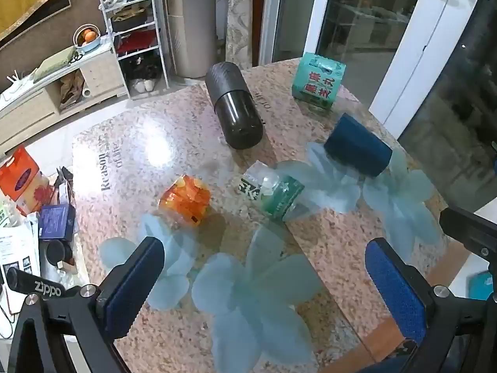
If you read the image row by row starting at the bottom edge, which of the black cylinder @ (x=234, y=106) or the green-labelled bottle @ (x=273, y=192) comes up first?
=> the green-labelled bottle
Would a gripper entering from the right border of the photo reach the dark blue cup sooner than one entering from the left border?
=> yes
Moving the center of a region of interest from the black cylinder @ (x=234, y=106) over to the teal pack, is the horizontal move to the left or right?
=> right
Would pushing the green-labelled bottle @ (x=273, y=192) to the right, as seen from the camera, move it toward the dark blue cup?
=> yes
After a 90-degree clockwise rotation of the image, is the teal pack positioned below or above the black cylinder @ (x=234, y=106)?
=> below
